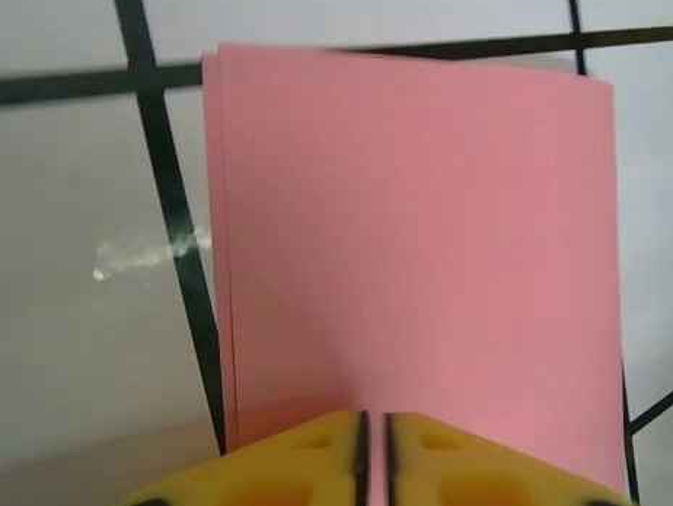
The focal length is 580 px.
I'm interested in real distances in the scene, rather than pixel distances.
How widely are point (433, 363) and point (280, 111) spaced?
5.6cm

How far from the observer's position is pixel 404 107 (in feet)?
0.343

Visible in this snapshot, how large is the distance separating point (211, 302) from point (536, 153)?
0.254ft

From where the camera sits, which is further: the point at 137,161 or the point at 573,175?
the point at 573,175

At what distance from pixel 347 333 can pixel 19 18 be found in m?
0.067

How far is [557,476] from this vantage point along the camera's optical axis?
0.070 m

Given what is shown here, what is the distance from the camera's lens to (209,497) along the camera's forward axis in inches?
2.66

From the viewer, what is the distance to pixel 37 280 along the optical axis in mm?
77

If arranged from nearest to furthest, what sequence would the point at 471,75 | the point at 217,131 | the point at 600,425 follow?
1. the point at 217,131
2. the point at 471,75
3. the point at 600,425

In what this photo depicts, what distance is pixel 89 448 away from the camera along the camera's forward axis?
82 millimetres

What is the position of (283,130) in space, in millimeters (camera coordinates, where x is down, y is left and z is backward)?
(-20, 8, -93)

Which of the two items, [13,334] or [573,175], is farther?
[573,175]

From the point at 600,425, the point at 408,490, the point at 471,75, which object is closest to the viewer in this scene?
the point at 408,490

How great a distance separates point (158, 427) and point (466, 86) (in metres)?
0.083

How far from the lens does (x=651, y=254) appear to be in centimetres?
15.0

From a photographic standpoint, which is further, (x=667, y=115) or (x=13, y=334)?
(x=667, y=115)

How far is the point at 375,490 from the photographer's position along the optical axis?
0.338 feet

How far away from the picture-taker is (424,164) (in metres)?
0.108

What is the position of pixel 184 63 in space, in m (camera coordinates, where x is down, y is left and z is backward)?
(-0.028, 0.022, -0.085)

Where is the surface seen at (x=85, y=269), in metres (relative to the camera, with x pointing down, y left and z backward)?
(0.002, 0.034, -0.080)

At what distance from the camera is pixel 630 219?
0.144 metres

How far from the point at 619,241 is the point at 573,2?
0.196 feet
